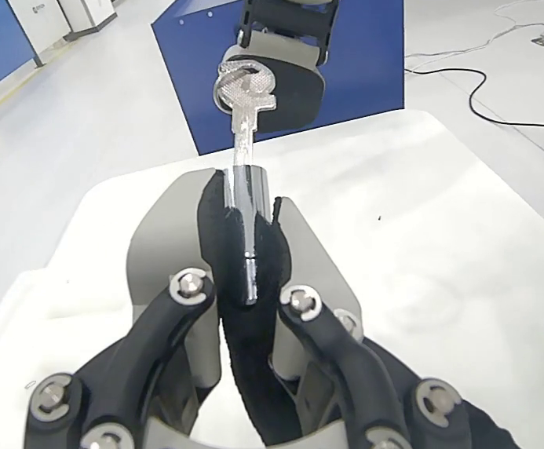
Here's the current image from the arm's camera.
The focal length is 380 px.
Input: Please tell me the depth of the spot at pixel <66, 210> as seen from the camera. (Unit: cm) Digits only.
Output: 176.9
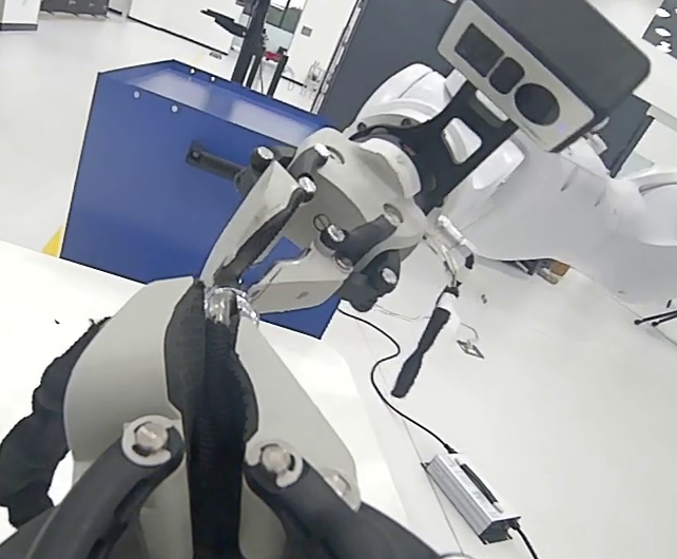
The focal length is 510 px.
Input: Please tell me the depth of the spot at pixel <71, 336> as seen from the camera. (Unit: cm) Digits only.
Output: 45.4
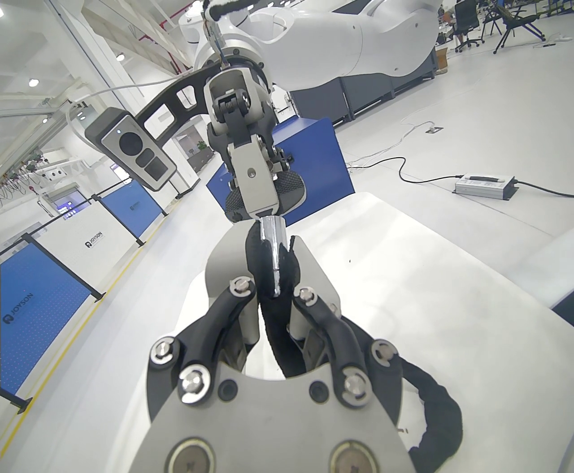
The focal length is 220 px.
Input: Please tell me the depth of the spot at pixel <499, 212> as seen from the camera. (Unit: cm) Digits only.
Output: 101.0
